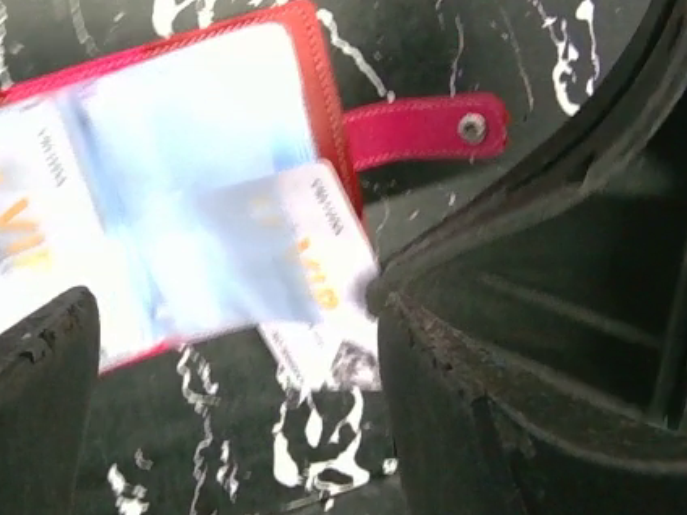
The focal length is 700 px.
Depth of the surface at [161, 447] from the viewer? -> 10.5 inches
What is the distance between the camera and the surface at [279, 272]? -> 8.8 inches
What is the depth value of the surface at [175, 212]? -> 8.9 inches
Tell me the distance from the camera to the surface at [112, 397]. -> 10.0 inches
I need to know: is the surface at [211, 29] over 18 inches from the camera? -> no
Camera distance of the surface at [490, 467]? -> 3.4 inches
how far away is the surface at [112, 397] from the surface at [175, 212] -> 3.1 inches
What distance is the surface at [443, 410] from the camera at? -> 4.2 inches
